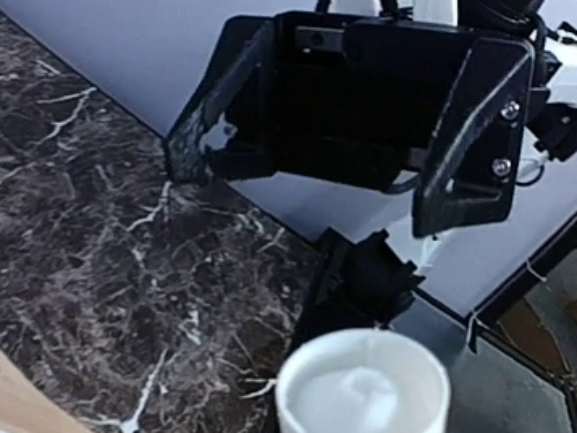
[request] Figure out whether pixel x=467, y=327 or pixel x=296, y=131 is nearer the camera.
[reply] Pixel x=296, y=131, by the look of it.
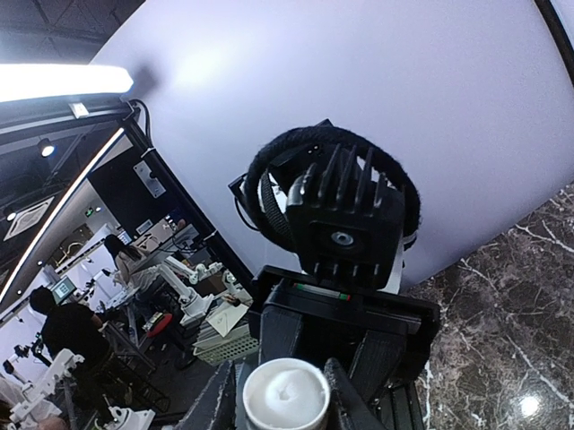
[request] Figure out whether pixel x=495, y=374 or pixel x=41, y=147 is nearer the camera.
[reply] Pixel x=495, y=374, by the look of it.
